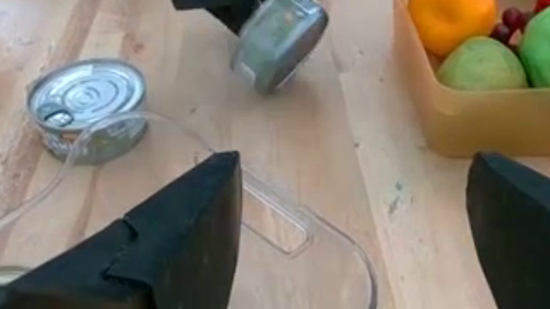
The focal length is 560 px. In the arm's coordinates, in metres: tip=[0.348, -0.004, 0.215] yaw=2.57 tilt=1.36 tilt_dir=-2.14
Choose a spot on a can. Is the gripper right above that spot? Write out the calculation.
Can: at (275, 42)
Where the gripper would land: below the image
Gap right in the image ≈ -0.030 m
Gap up in the image ≈ 0.284 m
Image right, in the arm's axes = (cos(yaw), sin(yaw)) = (cos(2.57), sin(2.57)) = (-0.841, 0.541)
Image up, in the arm's axes = (-sin(yaw), cos(yaw)) = (-0.541, -0.841)
Move = gap right × image right + gap up × image up = -0.030 × (-0.841, 0.541) + 0.284 × (-0.541, -0.841) = (-0.128, -0.255) m
Target = tip + move = (0.348, -0.004) + (-0.128, -0.255) = (0.220, -0.259) m
Length of the move = √((-0.128)² + (-0.255)²) = 0.285 m
Lined up (within 0.02 m)? 0.285 ≥ 0.02, so no
